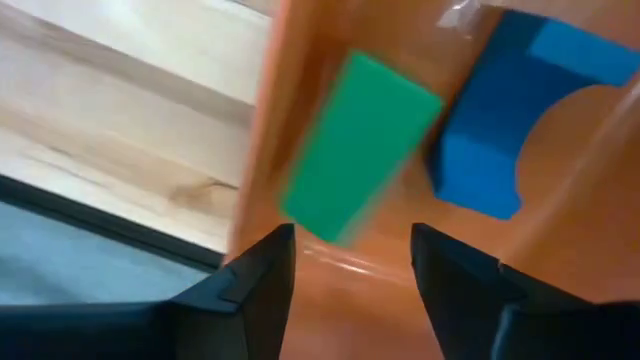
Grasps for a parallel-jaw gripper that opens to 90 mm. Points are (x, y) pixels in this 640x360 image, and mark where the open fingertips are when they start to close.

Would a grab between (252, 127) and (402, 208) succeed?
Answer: No

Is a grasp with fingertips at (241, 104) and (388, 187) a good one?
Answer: No

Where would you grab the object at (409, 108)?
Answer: [[286, 59], [438, 157]]

